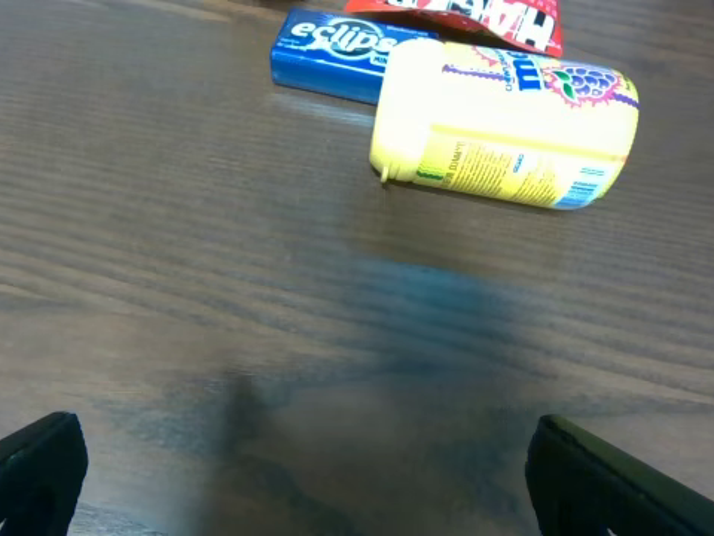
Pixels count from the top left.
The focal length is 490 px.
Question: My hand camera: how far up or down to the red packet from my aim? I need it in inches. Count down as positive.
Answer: -3.1

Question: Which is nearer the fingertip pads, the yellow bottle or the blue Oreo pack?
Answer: yellow bottle

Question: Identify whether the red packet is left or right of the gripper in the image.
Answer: right

